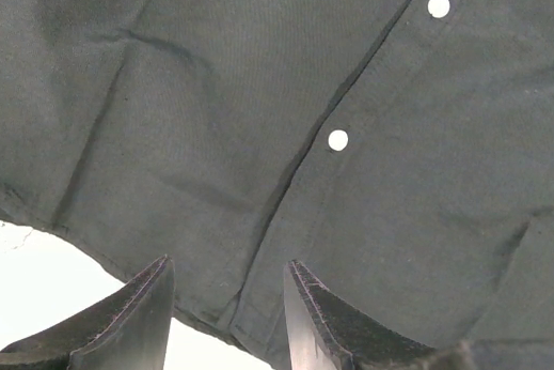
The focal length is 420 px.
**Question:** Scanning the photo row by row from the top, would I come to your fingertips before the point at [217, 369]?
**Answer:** yes

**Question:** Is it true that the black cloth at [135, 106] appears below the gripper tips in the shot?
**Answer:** no

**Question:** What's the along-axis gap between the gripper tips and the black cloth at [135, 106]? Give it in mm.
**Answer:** roughly 114 mm

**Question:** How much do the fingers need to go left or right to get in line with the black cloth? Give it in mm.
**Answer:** 55 mm to the left

